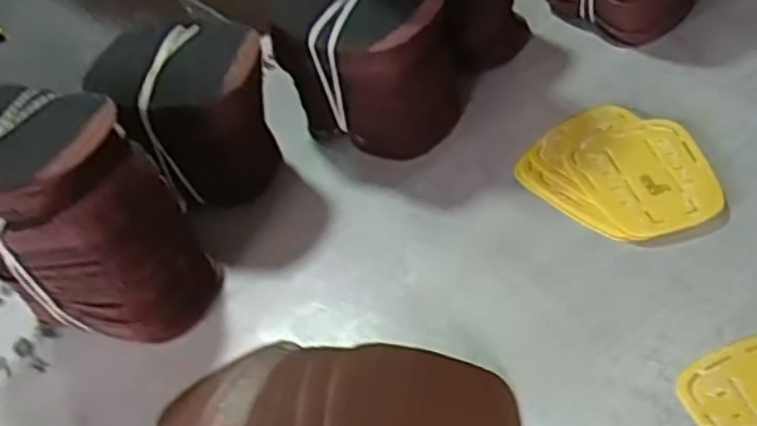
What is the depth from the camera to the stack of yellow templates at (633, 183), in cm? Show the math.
Edge pixels: (547, 132), (720, 218)
Actual size across the line of sight: about 11.1 cm
Size in the image = sqrt((720 - 547)^2 + (218 - 132)^2) = 193 px
Focal length: about 760 px
Distance = focal length * actual size / size in the image = 760 * 11.1 / 193 = 43.7 cm
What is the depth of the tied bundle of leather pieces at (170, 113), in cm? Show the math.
Edge pixels: (83, 87), (262, 87)
Actual size across the line of sight: about 10.2 cm
Size in the image = 262 - 83 = 179 px
Distance = focal length * actual size / size in the image = 760 * 10.2 / 179 = 43.3 cm
